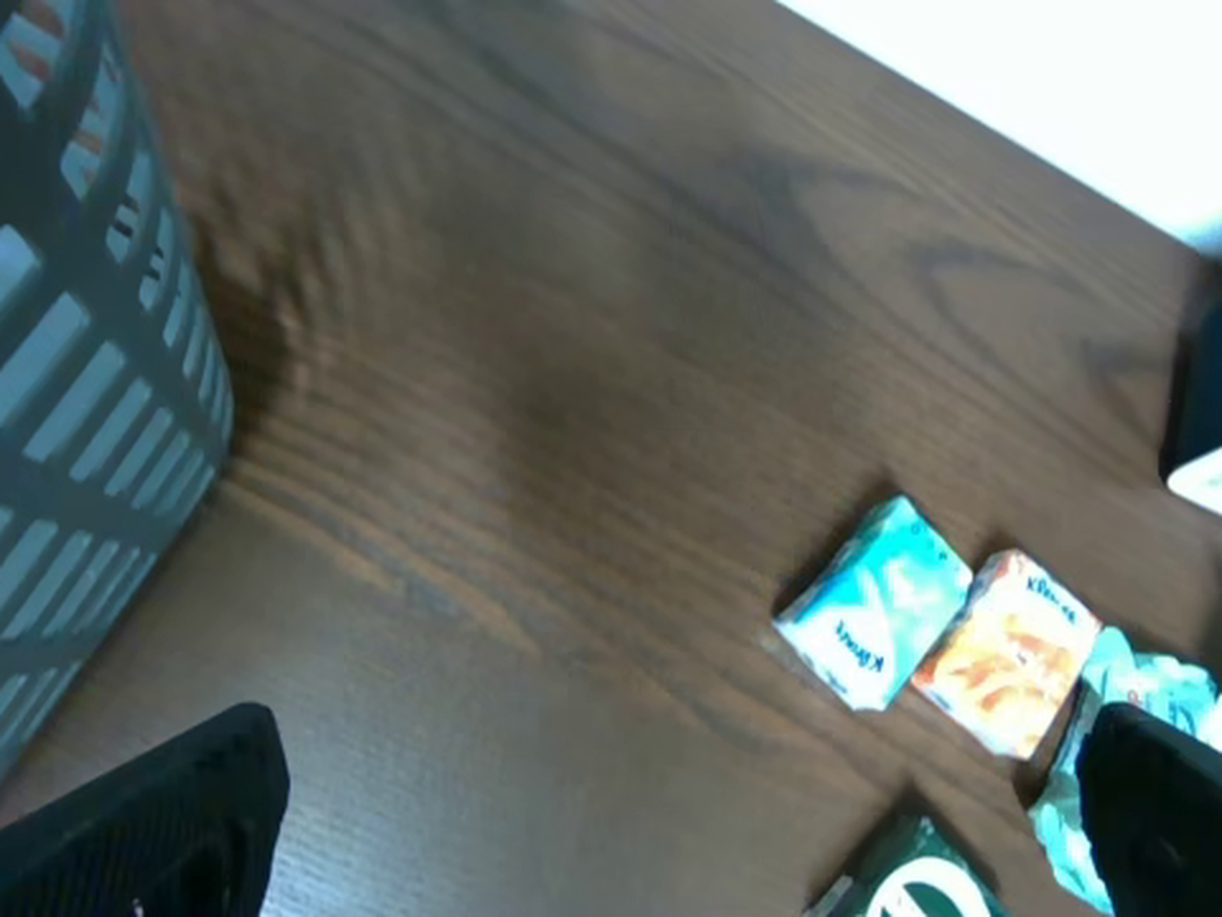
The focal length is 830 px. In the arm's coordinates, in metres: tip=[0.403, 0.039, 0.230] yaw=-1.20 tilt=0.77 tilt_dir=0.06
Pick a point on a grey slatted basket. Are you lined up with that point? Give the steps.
Grey slatted basket: pixel (44, 398)
Where the gripper would land if it went straight down: (493, 705)
Gap right in the image ~ -0.104 m
Gap up in the image ~ 0.062 m
Image right, in the arm's axes = (cos(yaw), sin(yaw)) = (cos(-1.20), sin(-1.20)) = (0.362, -0.932)
Image up, in the arm's axes = (-sin(yaw), cos(yaw)) = (0.932, 0.362)
Move = gap right * image right + gap up * image up = -0.104 * (0.362, -0.932) + 0.062 * (0.932, 0.362) = (0.020, 0.119) m
New position = tip + move = (0.403, 0.039) + (0.020, 0.119) = (0.423, 0.158) m
Distance to move = sqrt(0.020**2 + 0.119**2) = 0.121 m
Lined up (within 0.02 m)? 0.121 >= 0.02, so no
